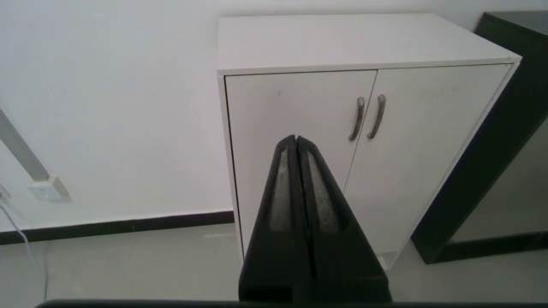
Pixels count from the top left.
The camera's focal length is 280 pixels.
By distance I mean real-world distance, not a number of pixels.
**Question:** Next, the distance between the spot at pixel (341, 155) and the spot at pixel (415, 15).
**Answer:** About 411 mm

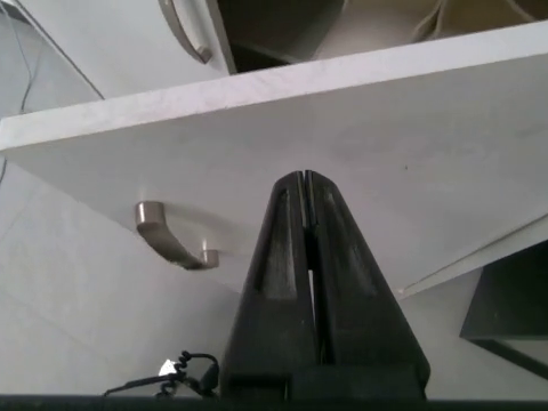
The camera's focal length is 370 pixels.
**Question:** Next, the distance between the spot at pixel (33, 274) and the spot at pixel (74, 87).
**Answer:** About 591 mm

